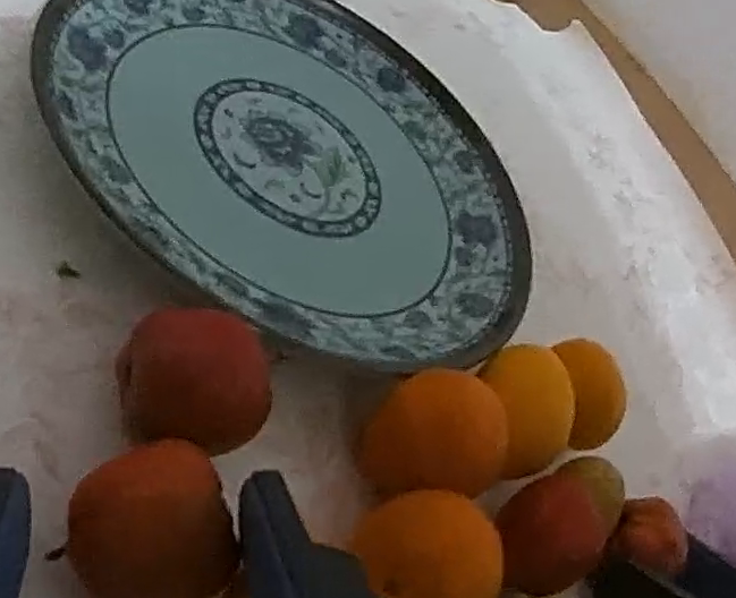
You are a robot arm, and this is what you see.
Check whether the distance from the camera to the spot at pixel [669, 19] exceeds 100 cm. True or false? False.
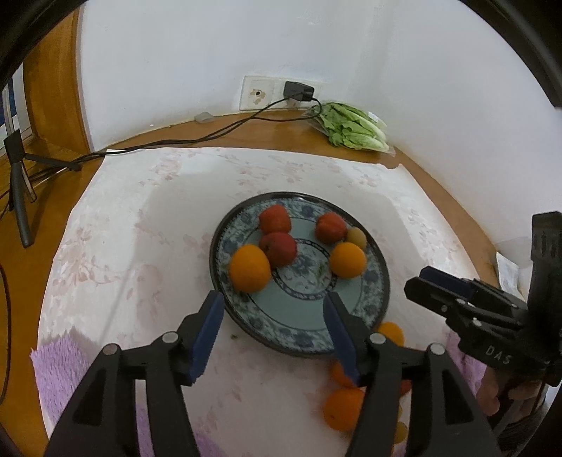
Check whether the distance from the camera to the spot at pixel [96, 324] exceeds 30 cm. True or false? False.
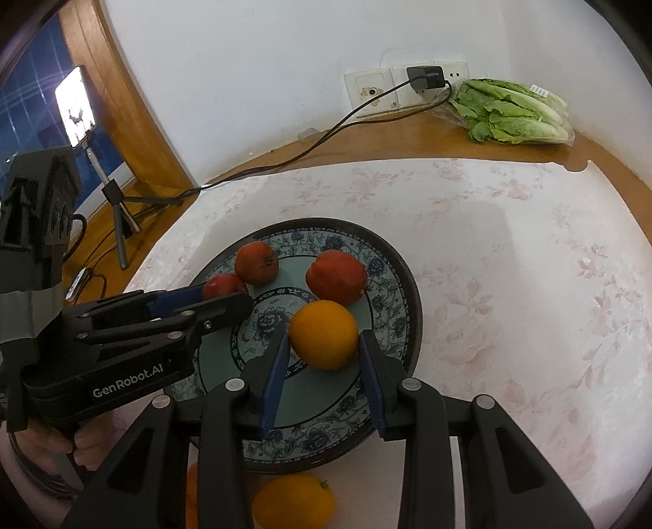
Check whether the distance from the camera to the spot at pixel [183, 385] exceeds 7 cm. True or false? True.
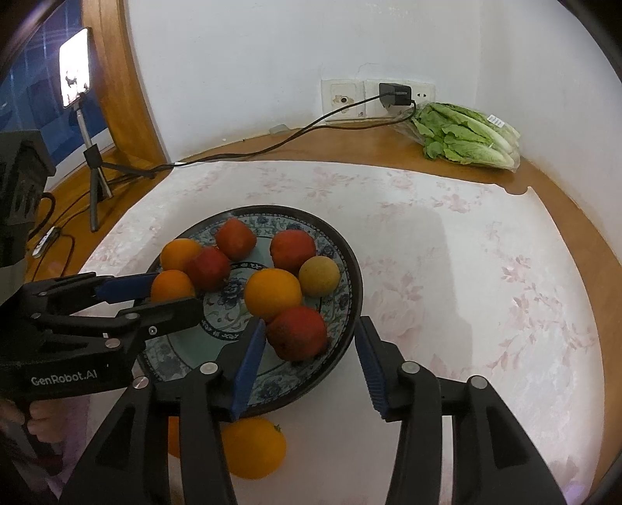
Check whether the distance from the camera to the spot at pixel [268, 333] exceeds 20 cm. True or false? False.
